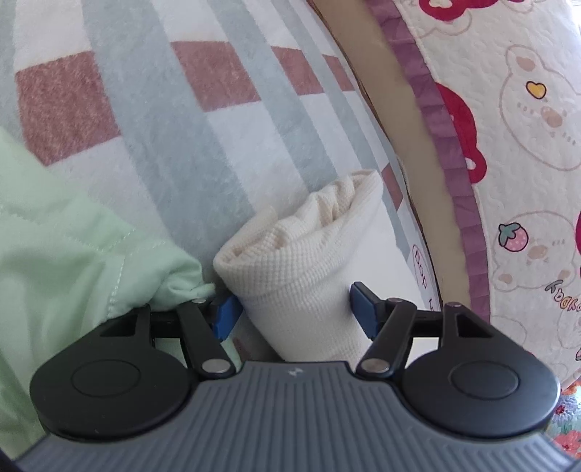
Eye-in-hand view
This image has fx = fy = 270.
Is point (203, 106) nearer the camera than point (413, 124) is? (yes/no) Yes.
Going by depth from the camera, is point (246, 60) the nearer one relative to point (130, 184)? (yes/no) No.
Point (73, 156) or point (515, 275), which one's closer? Looks like point (73, 156).
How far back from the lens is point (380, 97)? 44.2 cm.
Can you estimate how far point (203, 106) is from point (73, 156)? About 9.9 cm.
